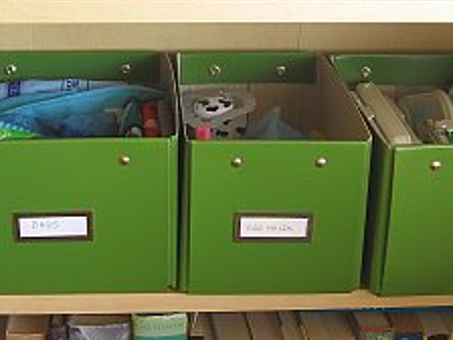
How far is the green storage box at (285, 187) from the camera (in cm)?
110.7
